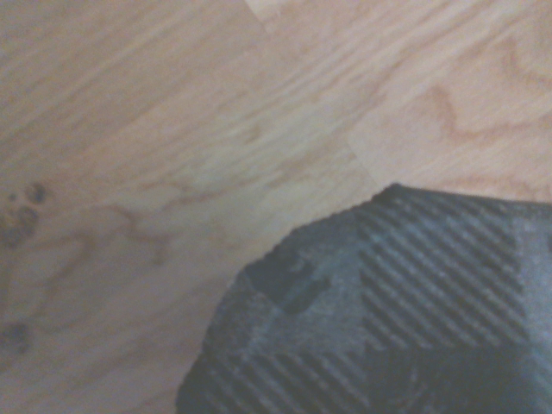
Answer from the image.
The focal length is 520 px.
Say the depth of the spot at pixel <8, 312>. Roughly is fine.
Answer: about 0.21 m
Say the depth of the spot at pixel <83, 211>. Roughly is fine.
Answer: about 0.21 m
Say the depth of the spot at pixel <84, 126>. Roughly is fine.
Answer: about 0.21 m
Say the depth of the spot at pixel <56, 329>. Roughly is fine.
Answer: about 0.21 m
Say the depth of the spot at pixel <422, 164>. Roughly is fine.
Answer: about 0.22 m
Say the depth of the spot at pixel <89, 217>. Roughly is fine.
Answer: about 0.21 m
